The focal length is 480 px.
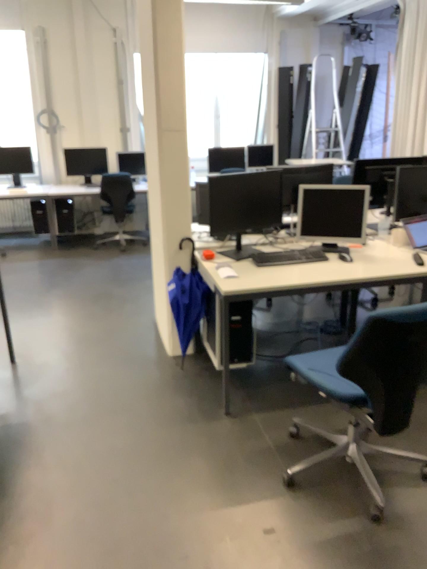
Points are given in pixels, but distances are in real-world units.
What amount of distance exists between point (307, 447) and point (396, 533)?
57 centimetres

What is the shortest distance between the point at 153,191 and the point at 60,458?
1601 mm

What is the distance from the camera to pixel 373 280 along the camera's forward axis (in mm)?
2598

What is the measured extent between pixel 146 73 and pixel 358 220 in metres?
1.56

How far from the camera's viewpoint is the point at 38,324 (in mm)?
3836

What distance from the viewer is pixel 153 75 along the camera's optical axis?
9.06 feet

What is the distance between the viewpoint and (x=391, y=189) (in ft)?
10.8

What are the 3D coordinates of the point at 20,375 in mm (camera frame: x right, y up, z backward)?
(-1237, -626, -3068)

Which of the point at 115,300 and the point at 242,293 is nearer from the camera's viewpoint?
the point at 242,293

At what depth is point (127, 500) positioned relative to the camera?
2045 mm

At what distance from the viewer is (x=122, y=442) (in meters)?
2.41

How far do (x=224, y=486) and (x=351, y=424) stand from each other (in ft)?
2.43

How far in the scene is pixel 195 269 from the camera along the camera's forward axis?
118 inches

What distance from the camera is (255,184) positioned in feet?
9.72

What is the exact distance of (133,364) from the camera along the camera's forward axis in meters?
3.19

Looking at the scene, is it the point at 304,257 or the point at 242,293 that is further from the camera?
the point at 304,257

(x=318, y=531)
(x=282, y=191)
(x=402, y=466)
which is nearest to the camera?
(x=318, y=531)

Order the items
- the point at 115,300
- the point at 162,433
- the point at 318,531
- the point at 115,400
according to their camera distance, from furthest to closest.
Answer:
the point at 115,300, the point at 115,400, the point at 162,433, the point at 318,531

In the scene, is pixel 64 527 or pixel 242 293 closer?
pixel 64 527

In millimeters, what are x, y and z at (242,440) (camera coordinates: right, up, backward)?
(151, -818, -2414)

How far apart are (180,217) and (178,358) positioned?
0.96 meters

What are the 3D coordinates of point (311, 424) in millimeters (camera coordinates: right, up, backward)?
(509, -754, -2461)

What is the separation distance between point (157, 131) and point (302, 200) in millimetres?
1004
